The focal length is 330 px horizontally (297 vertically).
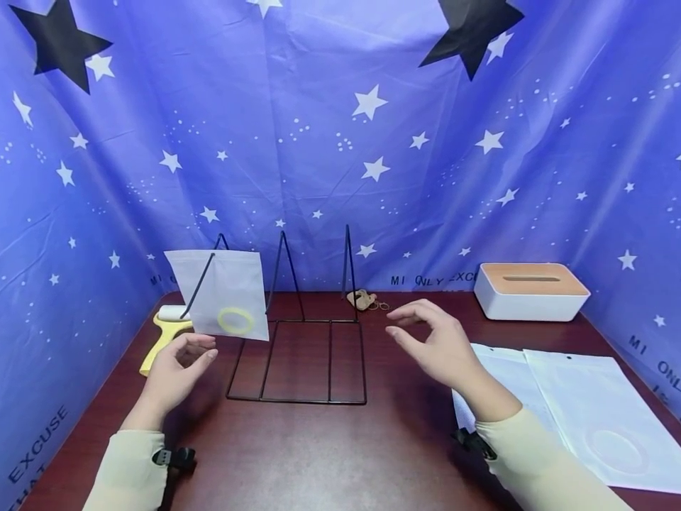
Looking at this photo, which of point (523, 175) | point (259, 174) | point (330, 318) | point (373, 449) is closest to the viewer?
point (373, 449)

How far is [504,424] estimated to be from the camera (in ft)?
1.352

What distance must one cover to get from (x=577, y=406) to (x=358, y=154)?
1.933 feet

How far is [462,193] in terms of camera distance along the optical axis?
70.5cm

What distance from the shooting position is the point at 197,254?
53.5 cm

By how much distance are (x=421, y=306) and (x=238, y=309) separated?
339 millimetres

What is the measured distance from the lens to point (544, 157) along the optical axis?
648 mm

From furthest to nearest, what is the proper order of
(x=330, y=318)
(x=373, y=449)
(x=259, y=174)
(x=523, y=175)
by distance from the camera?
(x=330, y=318) → (x=523, y=175) → (x=259, y=174) → (x=373, y=449)

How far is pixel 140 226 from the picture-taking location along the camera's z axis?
0.716m

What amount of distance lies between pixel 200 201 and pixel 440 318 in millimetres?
518

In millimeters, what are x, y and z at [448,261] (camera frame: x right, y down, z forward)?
(244, 15, 791)

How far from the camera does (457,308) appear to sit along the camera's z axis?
2.693ft

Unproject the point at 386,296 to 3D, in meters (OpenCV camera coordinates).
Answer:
(0.132, 0.133, 0.996)

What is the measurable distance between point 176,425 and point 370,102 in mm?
675

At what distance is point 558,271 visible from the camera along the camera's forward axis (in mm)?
786

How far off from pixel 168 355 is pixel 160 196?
1.198 ft

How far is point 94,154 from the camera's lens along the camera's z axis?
577mm

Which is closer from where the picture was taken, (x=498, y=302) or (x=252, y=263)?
(x=252, y=263)

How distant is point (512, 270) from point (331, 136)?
0.524m

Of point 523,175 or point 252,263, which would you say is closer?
point 252,263

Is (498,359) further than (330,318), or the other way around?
(330,318)

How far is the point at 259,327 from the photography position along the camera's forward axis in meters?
0.641

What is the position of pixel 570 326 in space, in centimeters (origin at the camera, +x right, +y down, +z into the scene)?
(48.5, 16.8, 76.4)
